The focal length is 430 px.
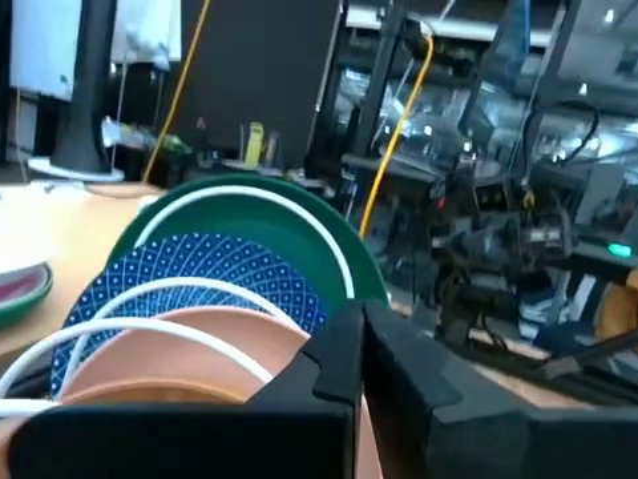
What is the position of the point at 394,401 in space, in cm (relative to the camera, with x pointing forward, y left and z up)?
(7.4, -1.3, -2.8)

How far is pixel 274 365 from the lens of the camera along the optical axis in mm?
250

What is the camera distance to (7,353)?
46.8 cm

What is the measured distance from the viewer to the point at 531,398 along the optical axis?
66.2cm

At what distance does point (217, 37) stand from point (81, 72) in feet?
3.408

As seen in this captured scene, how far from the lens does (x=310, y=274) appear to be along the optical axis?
361 mm

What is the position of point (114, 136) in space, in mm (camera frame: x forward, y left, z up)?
(2679, 1283, 648)

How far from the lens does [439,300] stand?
749 mm

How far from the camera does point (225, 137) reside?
9.235ft

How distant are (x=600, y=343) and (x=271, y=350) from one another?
705mm

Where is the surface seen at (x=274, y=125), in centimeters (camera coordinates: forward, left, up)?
(286.4, 29.6, 75.4)

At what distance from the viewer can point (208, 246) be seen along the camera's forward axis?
0.346m

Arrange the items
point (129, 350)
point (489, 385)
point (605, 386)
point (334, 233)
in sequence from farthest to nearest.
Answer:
point (605, 386) > point (334, 233) > point (129, 350) > point (489, 385)

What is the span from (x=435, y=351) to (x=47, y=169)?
7.893 ft

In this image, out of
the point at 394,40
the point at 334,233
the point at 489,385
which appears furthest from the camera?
the point at 394,40

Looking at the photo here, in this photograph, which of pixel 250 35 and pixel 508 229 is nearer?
pixel 508 229

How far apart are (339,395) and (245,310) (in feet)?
0.671

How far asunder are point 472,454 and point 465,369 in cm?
2.4

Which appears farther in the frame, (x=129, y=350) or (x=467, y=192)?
(x=467, y=192)

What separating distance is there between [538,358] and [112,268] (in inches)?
29.00

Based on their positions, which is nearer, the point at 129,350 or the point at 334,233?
the point at 129,350

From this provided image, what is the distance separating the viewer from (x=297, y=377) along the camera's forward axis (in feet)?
0.214

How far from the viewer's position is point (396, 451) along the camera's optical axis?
74 millimetres
